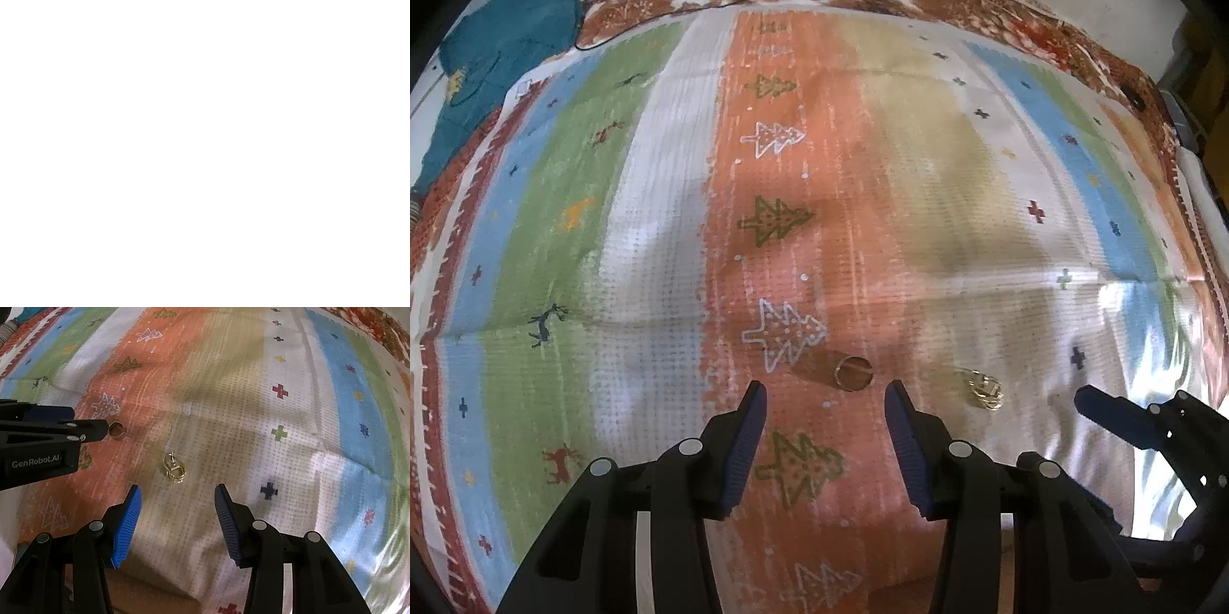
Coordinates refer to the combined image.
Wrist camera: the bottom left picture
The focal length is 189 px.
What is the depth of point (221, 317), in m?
0.257
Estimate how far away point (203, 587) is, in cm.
12.5
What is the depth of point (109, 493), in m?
0.166
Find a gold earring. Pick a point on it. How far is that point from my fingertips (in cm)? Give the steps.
Where the fingertips would meet: at (182, 497), depth ~ 12.9 cm
Gold earring: at (174, 470), depth ~ 16.9 cm
Forward = object depth - fingertip depth = 16.9 - 12.9 = 4.0 cm
Right of the fingertips ~ -0.7 cm
Down from the fingertips ~ -1.3 cm
Total distance = sqrt(forward**2 + right**2 + down**2) = sqrt(4.0**2 + (-0.7)**2 + (-1.3)**2) = 4.3 cm
